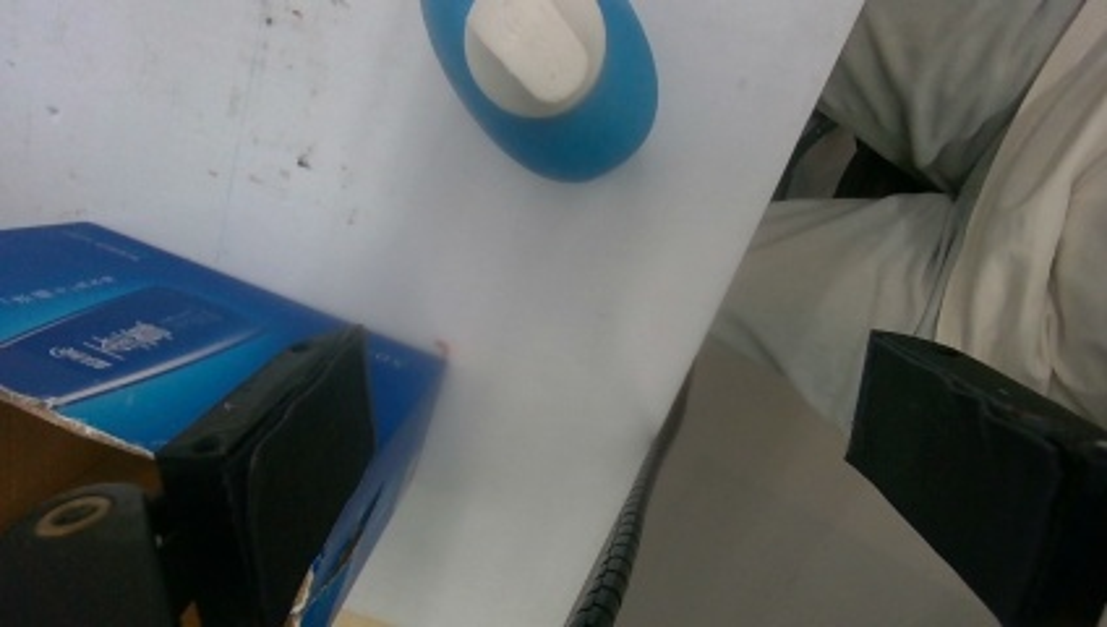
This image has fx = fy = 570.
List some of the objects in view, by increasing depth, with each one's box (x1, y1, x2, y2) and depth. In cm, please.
1. blue and white bottle: [423, 0, 658, 183]; 12.2 cm
2. blue cardboard box: [0, 225, 444, 624]; 24.5 cm
3. beige fabric: [937, 0, 1107, 426]; 37.3 cm

